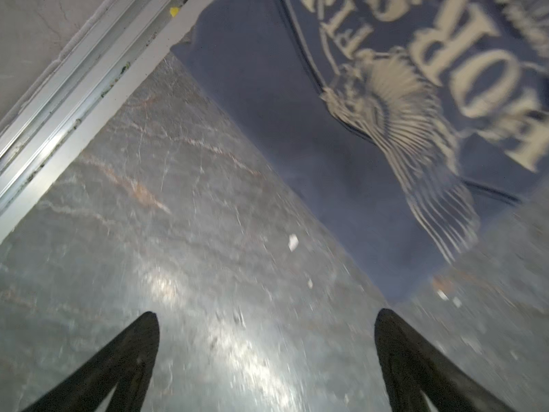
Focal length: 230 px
Distance of point [62, 226] from the lens, in inches? Leave out the unit.

6.3

Distance of point [376, 382] from the lens, in inches? Leave out the unit.

7.8

Distance of point [366, 363] from the lens, in inches? Leave out the unit.

7.7

Distance of point [133, 73] from the lens, in inches? Leave out the unit.

6.2

Distance of point [59, 372] from the lens, in inches? Leave out the unit.

6.8

